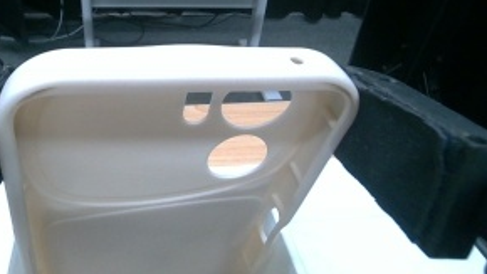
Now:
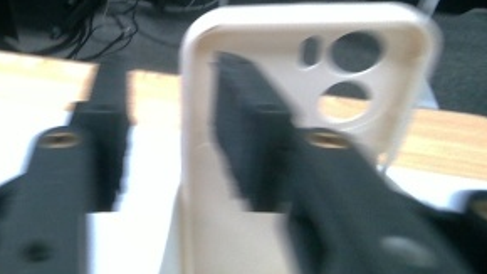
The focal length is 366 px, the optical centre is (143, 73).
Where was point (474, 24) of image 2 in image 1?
[293, 25]
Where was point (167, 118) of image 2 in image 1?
hidden
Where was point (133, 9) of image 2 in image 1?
out of view
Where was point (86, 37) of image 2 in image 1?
out of view
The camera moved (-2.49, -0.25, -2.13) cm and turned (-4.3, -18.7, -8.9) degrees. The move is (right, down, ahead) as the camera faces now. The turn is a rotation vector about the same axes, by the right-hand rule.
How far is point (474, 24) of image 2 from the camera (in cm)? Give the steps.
In image 1: (293, 25)
Lens distortion: small
Corrected for the turn = (293, 25) rotated by (4.3, 18.7, 8.9) degrees = (474, 23)
Shift in y = 23 - 24 = -1 px, too small to triangulate
Estimated depth ≈ 164.4 cm
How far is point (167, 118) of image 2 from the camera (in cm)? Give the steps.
In image 1: hidden, so can't triangulate
Estimated depth ≈ 33.5 cm
